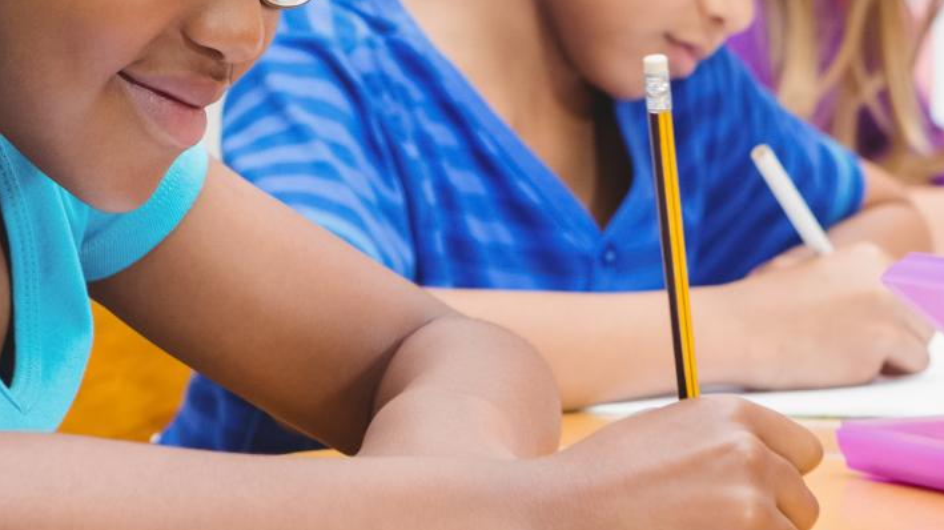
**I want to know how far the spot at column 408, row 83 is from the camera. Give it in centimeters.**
171.6 centimeters.

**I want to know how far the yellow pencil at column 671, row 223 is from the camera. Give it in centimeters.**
121.0 centimeters.

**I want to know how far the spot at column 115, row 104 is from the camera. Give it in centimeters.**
120.3 centimeters.

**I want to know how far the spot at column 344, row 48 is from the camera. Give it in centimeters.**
171.1 centimeters.

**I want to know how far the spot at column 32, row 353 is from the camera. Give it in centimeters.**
127.3 centimeters.

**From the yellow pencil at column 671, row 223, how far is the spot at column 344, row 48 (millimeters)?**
Approximately 514 millimeters.

